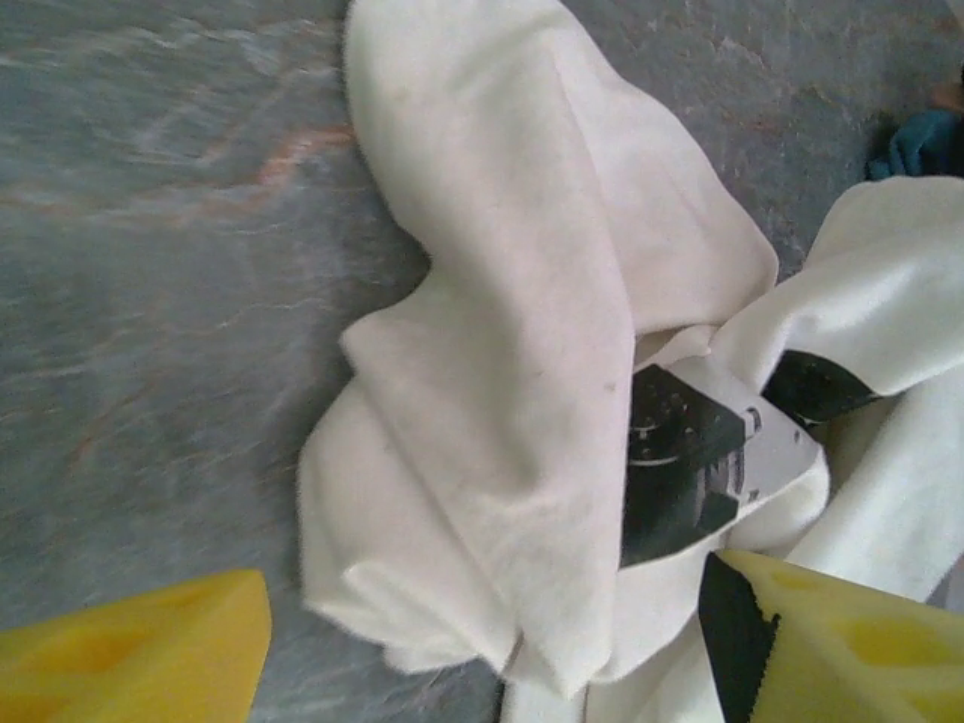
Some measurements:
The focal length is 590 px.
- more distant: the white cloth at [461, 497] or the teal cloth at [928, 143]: the teal cloth
